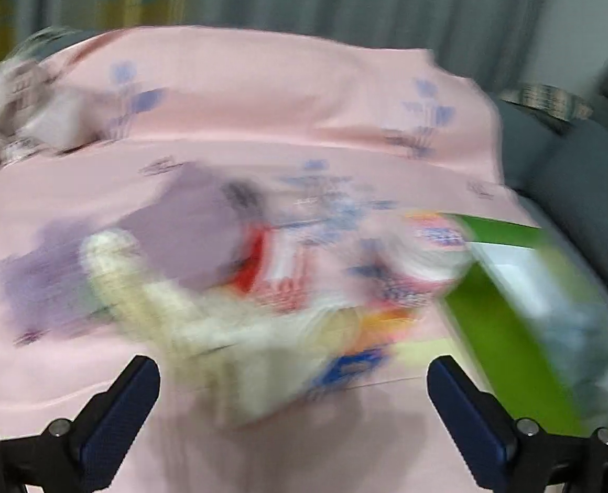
From the spot at pixel (282, 148), how far is the spot at pixel (335, 31)?
a) 189 cm b) 67 cm c) 113 cm
=> b)
Find the distance between the spot at pixel (254, 28) and the spot at pixel (353, 488).
a) 153 cm b) 106 cm c) 221 cm d) 74 cm
=> b)
How much distance separates the camera from the spot at pixel (335, 31)?
a) 136 cm b) 88 cm
=> b)
